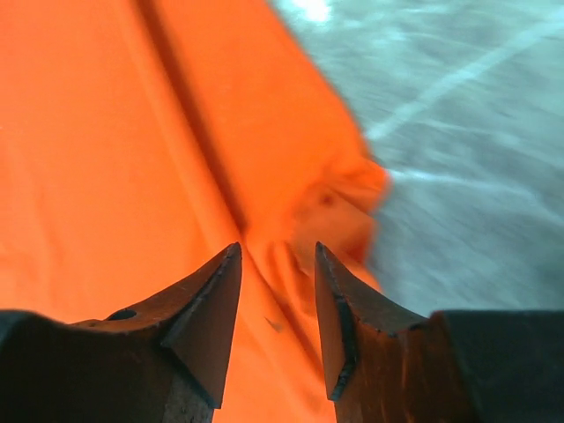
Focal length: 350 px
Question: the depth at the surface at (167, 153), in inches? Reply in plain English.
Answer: From where the picture was taken, the surface at (167, 153) is about 9.0 inches away.

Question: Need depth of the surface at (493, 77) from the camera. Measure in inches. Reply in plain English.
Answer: The surface at (493, 77) is at a depth of 6.9 inches.

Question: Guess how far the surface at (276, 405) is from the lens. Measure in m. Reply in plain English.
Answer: The depth of the surface at (276, 405) is 0.300 metres.

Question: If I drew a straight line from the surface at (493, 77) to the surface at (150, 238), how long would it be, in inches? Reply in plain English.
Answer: The surface at (493, 77) and the surface at (150, 238) are 9.5 inches apart.

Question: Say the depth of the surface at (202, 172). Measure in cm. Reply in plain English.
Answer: The surface at (202, 172) has a depth from the camera of 22.5 centimetres.

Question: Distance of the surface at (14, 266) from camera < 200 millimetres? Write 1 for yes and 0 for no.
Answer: 0

